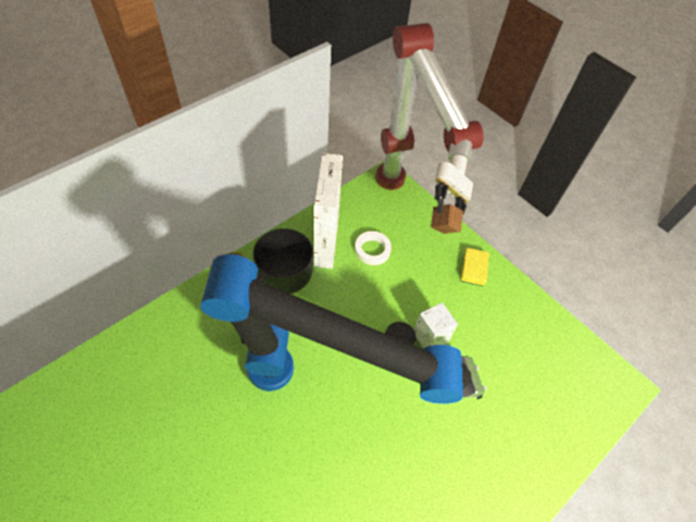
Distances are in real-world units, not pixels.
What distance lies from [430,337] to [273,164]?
97.6cm

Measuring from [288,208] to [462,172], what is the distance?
3.392ft

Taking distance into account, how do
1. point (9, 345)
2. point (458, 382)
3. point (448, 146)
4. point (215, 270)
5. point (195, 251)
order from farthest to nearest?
point (195, 251) > point (9, 345) > point (448, 146) > point (458, 382) > point (215, 270)

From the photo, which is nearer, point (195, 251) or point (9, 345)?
point (9, 345)

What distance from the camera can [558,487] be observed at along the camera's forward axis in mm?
1237

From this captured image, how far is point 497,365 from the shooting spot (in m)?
1.400

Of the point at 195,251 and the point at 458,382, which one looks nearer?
the point at 458,382

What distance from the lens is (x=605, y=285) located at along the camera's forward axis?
8.380ft

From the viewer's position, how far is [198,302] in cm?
145.3

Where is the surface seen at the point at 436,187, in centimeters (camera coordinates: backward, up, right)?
(-133.1, 19.0, 22.9)

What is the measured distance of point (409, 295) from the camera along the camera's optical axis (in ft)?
4.941

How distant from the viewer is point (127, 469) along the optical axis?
120.5cm

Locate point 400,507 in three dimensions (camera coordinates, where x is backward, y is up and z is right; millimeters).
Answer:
(-1193, -571, 122)

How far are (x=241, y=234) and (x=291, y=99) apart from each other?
0.621m

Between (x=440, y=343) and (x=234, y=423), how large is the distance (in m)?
0.577

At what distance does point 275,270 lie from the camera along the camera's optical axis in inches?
59.93

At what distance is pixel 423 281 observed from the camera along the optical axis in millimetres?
1535

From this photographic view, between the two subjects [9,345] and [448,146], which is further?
[9,345]

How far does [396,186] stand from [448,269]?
13.42 inches

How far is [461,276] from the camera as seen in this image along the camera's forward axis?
1.539 metres

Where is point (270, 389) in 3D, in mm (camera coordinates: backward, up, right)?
(-1312, -328, -198)

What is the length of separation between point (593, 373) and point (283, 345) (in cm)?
84.7

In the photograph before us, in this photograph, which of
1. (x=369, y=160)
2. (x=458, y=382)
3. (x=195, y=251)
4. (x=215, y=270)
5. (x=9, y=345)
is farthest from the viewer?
(x=369, y=160)
